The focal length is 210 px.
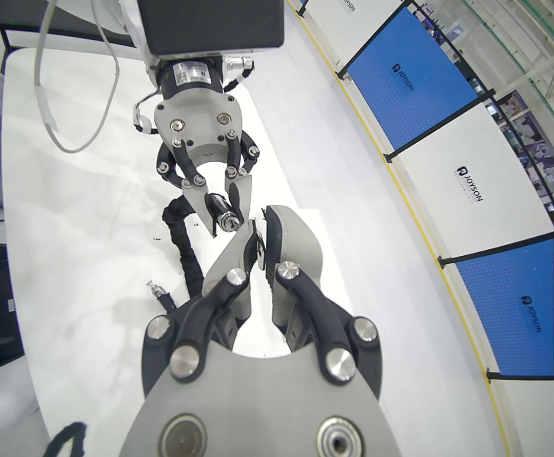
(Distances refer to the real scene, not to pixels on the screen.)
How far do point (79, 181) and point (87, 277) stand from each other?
0.575 ft

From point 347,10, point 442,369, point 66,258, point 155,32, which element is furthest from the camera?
point 347,10

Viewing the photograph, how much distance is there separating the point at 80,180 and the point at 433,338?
264.1 cm

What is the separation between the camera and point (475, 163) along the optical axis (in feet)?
7.530

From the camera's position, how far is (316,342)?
0.065 meters

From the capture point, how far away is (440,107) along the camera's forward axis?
2.500 m

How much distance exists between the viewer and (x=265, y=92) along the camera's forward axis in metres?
1.882

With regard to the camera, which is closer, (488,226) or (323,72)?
(488,226)

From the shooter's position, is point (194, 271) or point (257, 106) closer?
point (194, 271)

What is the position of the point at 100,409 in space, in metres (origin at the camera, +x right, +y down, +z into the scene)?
(-0.242, 0.272, 0.269)

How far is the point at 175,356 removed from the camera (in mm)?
57

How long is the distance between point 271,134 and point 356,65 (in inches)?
101.83

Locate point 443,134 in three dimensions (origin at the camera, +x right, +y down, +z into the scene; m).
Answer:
(2.288, -1.124, 2.520)

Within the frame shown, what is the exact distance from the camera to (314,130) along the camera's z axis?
2091 mm

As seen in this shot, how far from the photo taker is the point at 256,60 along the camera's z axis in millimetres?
2039

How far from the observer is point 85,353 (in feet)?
0.935

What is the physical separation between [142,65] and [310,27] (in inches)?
167.48

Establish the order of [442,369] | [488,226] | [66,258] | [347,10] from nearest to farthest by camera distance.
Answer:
[66,258]
[442,369]
[488,226]
[347,10]

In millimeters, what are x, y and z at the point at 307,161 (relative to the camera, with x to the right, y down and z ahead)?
(332, -521, 1811)

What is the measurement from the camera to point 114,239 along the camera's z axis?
358 millimetres

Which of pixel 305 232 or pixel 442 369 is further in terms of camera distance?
pixel 442 369

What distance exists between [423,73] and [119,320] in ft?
12.559

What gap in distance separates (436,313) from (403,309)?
24.72 inches
